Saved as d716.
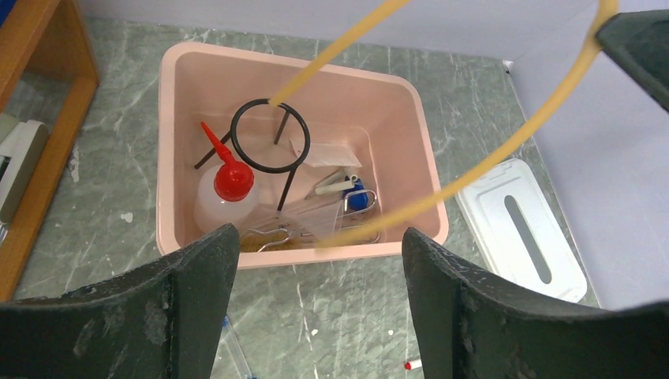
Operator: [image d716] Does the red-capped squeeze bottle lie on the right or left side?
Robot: left
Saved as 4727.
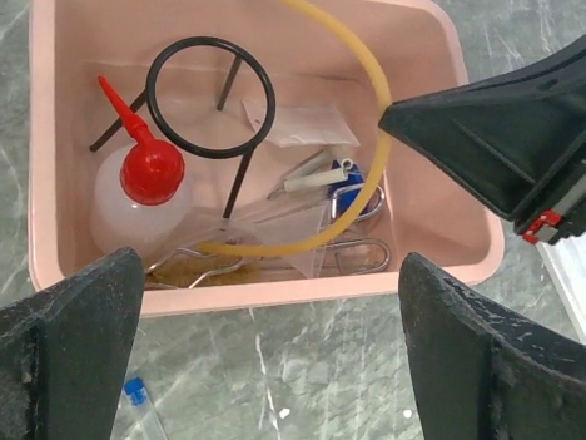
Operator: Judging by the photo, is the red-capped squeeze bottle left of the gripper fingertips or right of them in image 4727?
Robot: left
